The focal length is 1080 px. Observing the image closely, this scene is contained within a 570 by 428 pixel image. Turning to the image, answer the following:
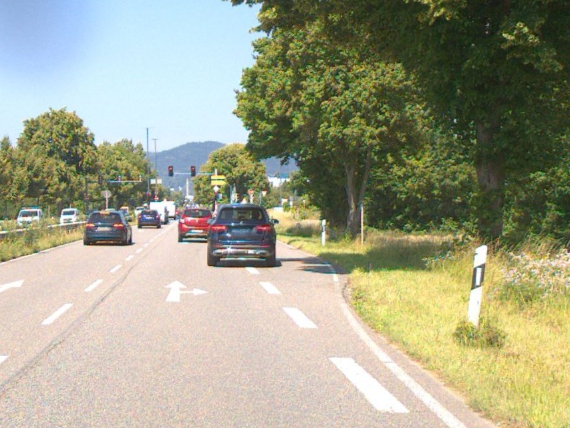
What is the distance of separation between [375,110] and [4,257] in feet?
61.0

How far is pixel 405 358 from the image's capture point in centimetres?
1138

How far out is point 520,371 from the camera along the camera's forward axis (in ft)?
33.2

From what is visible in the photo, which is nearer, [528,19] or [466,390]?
[466,390]

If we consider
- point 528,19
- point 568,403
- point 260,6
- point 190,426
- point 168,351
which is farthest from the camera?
point 260,6

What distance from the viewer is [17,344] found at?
1211 cm

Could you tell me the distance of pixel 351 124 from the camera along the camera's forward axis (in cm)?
4165

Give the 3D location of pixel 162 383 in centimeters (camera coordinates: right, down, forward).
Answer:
(-108, 142, 946)

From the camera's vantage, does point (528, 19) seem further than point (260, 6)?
No

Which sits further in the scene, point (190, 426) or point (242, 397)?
point (242, 397)

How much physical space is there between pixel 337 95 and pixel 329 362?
32.4 meters

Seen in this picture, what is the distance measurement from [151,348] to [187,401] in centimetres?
323

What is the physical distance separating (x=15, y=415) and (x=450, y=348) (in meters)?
5.23

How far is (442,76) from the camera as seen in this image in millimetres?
25386

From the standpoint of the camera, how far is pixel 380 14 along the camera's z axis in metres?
25.0

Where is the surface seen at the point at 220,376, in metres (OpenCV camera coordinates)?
(-0.61, 1.44, 10.02)

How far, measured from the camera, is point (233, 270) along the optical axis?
27.2m

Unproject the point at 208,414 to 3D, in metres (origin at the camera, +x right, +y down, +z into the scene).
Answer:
(-0.57, 1.44, 8.09)

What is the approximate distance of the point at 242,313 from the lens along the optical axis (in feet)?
53.7

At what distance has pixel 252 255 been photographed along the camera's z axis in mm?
28048

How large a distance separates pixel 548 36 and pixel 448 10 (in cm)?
366

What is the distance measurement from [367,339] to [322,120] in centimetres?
2983

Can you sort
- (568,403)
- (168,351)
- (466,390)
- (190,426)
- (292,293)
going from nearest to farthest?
(190,426) → (568,403) → (466,390) → (168,351) → (292,293)
